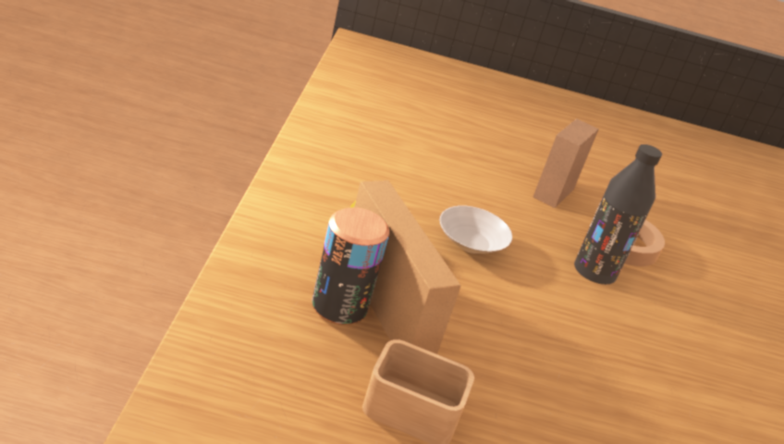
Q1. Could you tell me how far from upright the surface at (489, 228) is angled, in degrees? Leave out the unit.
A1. 49

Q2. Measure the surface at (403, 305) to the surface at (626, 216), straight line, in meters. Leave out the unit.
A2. 0.341

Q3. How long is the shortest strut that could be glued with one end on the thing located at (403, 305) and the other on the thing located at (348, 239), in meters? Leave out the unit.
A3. 0.005

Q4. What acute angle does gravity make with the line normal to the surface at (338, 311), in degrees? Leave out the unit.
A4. 90

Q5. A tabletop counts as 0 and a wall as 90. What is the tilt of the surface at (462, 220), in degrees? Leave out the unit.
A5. 41

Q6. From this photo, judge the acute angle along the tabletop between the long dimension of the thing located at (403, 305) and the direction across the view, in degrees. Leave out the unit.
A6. 67

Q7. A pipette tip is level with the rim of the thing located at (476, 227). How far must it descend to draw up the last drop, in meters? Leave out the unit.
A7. 0.023

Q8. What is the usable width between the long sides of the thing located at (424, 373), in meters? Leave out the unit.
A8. 0.058

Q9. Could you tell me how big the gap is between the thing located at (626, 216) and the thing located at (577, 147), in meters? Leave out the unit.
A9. 0.114

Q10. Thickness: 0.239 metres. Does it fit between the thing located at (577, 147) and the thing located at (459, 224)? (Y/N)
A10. N.

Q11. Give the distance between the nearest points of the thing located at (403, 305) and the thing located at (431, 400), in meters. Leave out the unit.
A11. 0.021

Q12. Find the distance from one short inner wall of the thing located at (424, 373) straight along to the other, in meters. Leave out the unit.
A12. 0.087

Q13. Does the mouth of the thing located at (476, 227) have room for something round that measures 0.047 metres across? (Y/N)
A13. Y.

